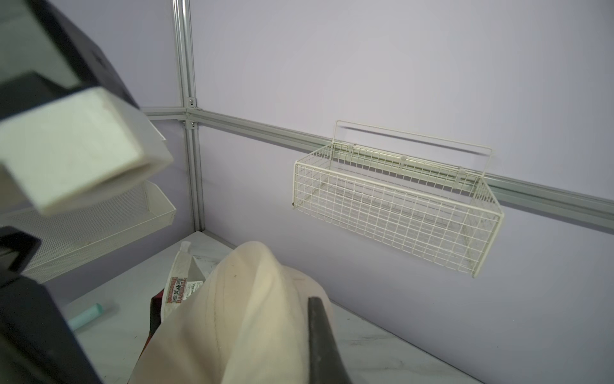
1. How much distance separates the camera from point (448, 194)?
about 38.4 cm
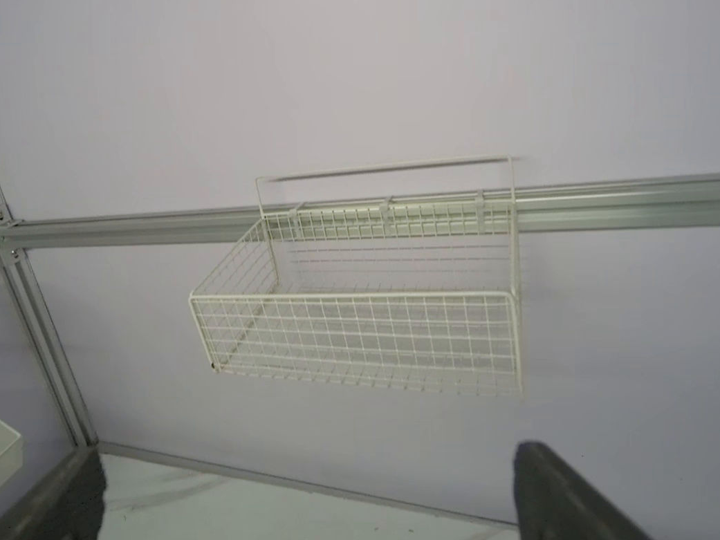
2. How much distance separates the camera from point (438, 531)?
about 63.2 cm
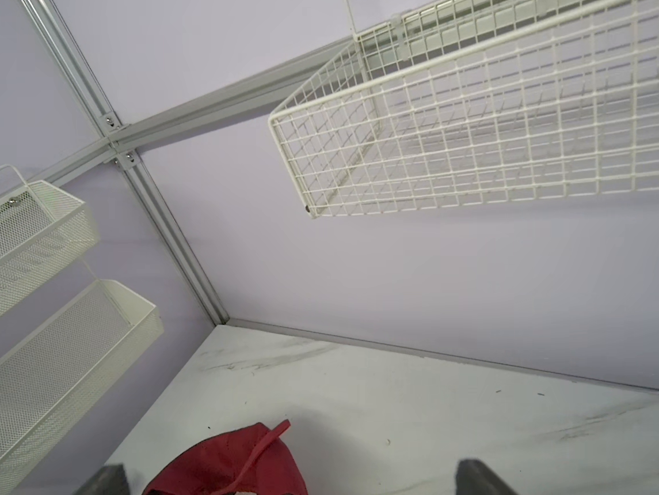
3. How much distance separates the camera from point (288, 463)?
about 39.6 cm
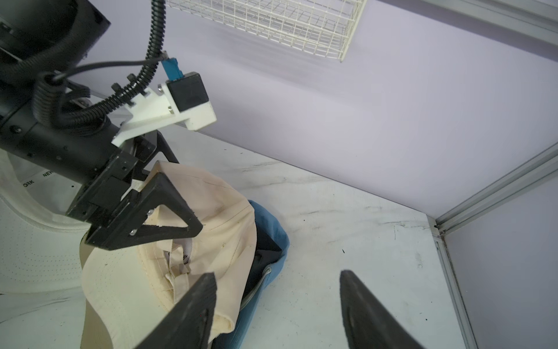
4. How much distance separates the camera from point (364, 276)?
about 39.3 cm
